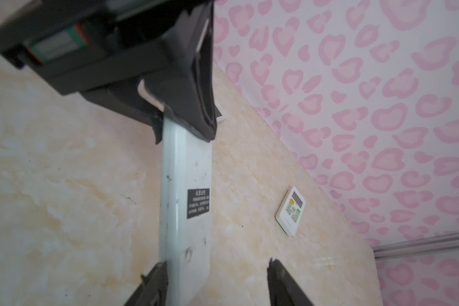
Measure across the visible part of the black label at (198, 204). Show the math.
Physical span ≈ 1.7 cm
Edges: (198, 189), (198, 215)
Apparent span = 215 - 189 = 26 px
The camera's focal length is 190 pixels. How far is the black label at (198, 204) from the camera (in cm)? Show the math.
Depth = focal length × physical span / apparent span = 190 × 1.7 / 26 = 12.4 cm
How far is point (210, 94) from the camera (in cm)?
12.9
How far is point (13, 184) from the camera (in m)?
0.193
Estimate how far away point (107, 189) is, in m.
0.243
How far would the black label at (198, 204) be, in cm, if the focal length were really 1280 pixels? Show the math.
Depth = focal length × physical span / apparent span = 1280 × 1.7 / 26 = 83.7 cm
